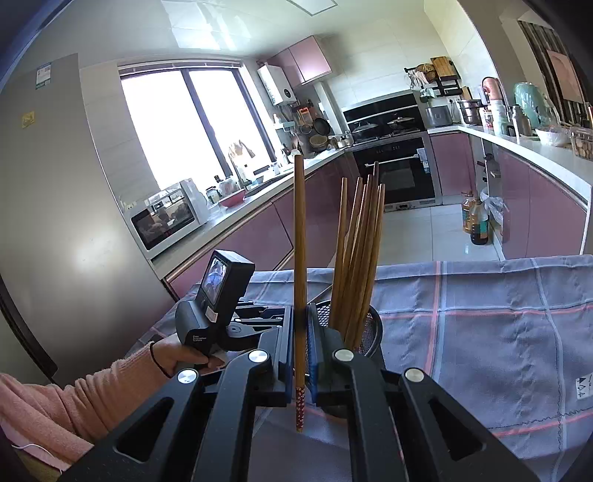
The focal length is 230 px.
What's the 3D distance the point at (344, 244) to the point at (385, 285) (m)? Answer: Best guess: 0.192 m.
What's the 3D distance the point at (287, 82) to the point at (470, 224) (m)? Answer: Best guess: 2.482 m.
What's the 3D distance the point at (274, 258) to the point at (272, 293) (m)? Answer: Best guess: 0.777 m.
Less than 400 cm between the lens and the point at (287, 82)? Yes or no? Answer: yes
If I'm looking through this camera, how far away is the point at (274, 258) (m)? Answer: 1.226 m.
